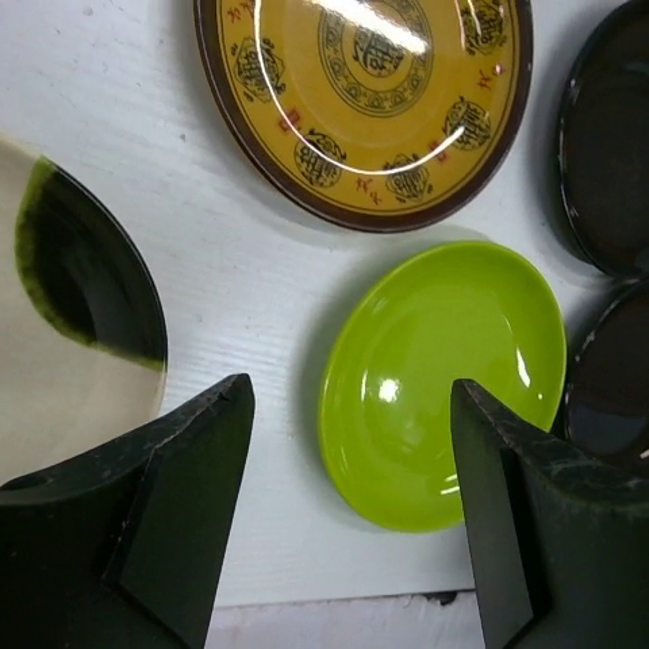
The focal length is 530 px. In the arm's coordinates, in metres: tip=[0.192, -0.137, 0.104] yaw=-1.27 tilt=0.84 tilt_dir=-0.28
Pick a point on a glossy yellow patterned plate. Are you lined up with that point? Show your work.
Glossy yellow patterned plate: pixel (376, 108)
Spot straight below the gripper: (247, 331)
Error right in the picture ≈ 0.059 m
Error up in the picture ≈ 0.093 m
Picture right, in the arm's axes = (cos(yaw), sin(yaw)) = (cos(-1.27), sin(-1.27)) = (0.296, -0.955)
Picture up, in the arm's axes = (-sin(yaw), cos(yaw)) = (0.955, 0.296)
Move = error right × picture right + error up × picture up = 0.059 × (0.296, -0.955) + 0.093 × (0.955, 0.296) = (0.106, -0.029) m
Target = tip + move = (0.192, -0.137) + (0.106, -0.029) = (0.298, -0.166) m
Distance to move = √(0.106² + (-0.029)²) = 0.110 m
Lined up (within 0.02 m)? 0.110 ≥ 0.02, so no
